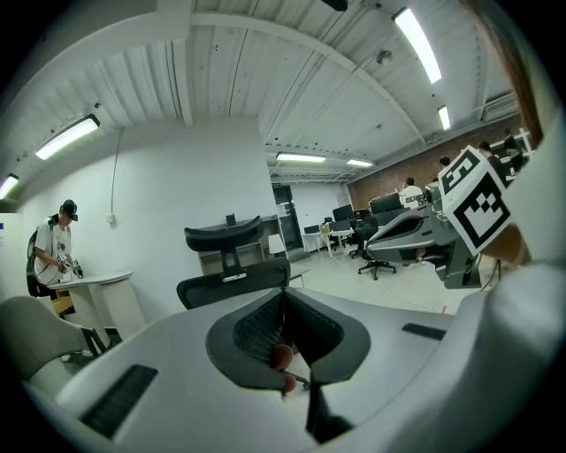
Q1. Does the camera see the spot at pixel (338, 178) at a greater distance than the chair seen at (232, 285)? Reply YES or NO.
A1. YES.

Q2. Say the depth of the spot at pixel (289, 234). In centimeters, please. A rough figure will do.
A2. 477 centimeters.

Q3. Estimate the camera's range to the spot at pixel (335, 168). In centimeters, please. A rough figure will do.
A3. 411 centimeters.

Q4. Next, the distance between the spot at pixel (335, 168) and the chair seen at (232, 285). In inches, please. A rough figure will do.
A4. 183 inches.

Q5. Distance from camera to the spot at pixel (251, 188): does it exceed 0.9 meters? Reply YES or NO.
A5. YES.

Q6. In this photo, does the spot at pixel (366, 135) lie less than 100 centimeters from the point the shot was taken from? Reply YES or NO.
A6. NO.

